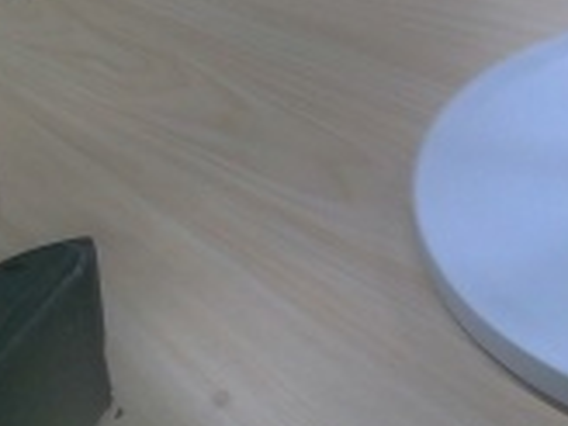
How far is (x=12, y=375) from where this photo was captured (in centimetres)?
7.3

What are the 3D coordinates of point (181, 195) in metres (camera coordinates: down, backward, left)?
(-0.007, -0.303, 0.040)

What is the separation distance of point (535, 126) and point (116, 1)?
30.5 cm

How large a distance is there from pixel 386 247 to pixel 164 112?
150mm

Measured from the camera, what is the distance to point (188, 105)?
14.09 inches

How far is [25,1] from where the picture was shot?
515 mm

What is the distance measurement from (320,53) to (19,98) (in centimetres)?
16.0

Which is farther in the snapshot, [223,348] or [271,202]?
[271,202]

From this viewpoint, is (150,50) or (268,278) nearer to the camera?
(268,278)

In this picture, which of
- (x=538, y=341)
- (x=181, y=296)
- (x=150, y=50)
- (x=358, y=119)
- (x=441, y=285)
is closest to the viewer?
(x=538, y=341)

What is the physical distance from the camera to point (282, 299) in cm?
24.6

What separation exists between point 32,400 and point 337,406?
14.1 cm

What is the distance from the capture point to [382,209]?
0.269m

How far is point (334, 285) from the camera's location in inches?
9.64

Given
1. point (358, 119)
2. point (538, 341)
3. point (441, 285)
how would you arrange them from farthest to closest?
point (358, 119) > point (441, 285) > point (538, 341)

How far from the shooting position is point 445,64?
0.338 metres

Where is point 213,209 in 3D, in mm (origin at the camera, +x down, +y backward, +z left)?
(-1, -292, 26)

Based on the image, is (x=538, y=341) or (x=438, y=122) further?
(x=438, y=122)

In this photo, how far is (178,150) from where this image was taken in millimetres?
329

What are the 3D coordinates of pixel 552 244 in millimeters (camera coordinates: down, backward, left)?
(9, -222, -81)

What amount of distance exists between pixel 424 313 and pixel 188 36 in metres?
0.249

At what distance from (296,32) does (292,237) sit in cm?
16.3

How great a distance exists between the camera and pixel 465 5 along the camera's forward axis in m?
0.380
